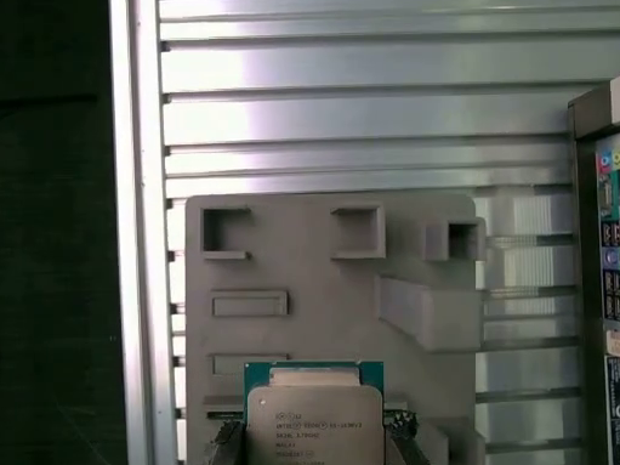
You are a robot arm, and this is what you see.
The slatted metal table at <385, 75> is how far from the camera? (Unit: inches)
14.8 inches.

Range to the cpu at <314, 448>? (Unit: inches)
5.8 inches.

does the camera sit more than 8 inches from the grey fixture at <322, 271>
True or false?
True.

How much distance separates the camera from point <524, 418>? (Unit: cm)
37.5 centimeters.

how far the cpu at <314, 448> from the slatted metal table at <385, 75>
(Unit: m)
0.300 meters.

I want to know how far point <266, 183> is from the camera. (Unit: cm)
36.6 centimeters.

